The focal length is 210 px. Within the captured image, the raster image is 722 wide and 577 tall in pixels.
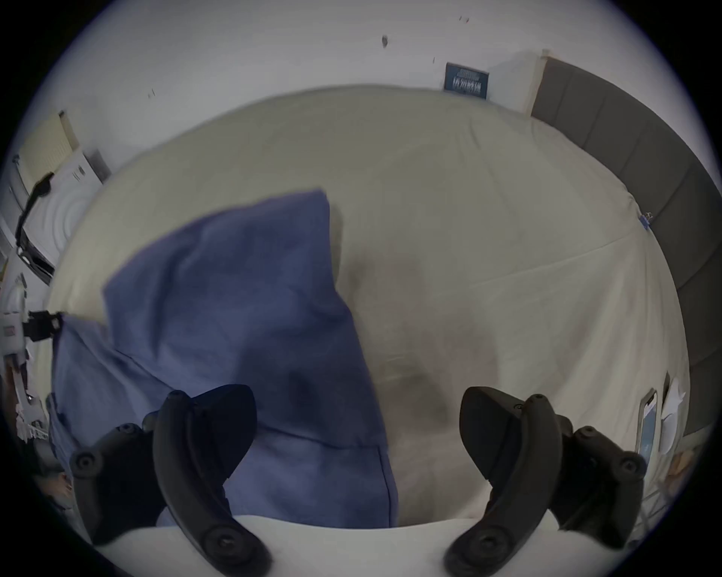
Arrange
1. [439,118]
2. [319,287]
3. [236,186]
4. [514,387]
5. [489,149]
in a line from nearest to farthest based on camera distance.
[514,387] → [319,287] → [236,186] → [489,149] → [439,118]

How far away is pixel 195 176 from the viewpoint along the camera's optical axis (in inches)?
8.94

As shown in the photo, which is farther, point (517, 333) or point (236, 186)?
point (236, 186)

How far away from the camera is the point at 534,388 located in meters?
0.10

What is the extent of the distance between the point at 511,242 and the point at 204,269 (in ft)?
0.96

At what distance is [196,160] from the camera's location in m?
0.26

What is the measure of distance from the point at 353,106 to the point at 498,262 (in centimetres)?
41.1

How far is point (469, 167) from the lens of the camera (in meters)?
0.20

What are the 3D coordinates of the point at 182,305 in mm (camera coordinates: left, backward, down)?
(147, -137, 14)

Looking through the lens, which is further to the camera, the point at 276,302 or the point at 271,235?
the point at 271,235

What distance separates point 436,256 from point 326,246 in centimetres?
7.8

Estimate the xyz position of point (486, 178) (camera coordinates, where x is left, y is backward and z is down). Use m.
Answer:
(-0.138, -0.188, -0.121)

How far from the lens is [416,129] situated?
24.9 centimetres

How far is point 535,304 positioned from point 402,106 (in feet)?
1.42

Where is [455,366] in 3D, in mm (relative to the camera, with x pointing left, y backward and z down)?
(-54, -110, 45)

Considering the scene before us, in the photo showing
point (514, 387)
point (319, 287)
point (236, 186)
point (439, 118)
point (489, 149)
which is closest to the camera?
point (514, 387)

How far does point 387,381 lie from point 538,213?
8.71 inches

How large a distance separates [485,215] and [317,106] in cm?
42.0

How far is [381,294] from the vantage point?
132mm

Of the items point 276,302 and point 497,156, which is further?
point 497,156

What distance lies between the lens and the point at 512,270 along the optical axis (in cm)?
13.6

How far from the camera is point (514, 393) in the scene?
3.90 inches

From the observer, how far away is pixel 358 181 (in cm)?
18.5
